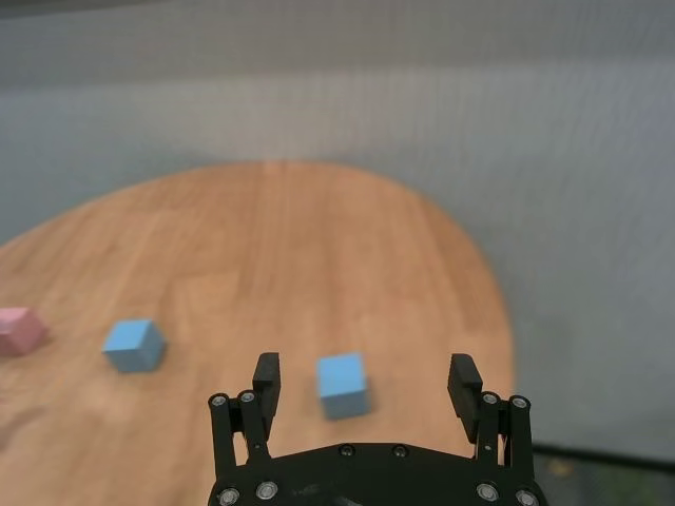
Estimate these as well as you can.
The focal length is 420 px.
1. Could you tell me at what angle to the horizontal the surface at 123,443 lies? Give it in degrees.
0
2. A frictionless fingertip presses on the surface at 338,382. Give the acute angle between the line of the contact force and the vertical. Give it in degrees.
1
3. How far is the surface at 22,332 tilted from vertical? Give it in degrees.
1
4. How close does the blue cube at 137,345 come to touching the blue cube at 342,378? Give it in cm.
14.2
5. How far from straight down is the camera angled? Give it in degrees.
51
